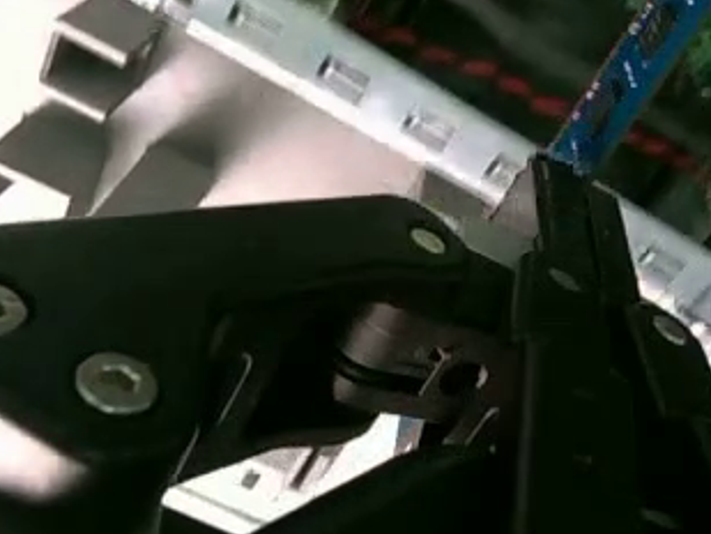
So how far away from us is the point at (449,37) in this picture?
Estimated at 209 millimeters.
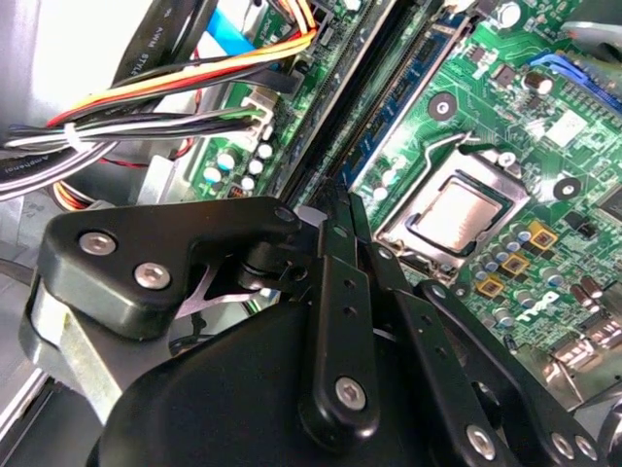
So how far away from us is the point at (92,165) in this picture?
Estimated at 197 millimeters.
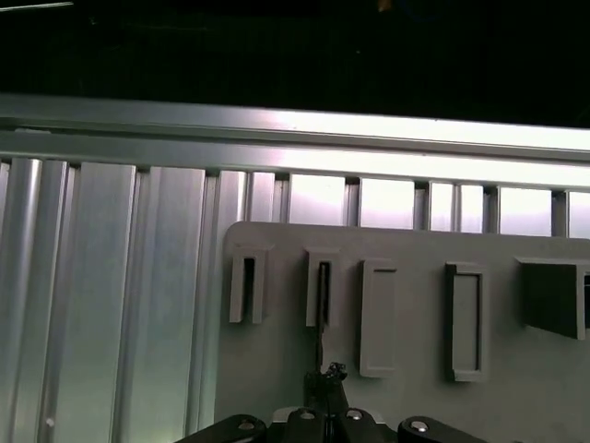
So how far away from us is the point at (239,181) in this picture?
Estimated at 204 millimeters.
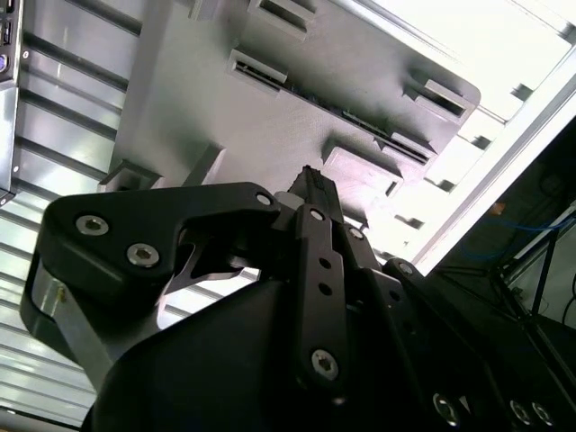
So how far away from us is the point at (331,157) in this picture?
Estimated at 248 millimeters.
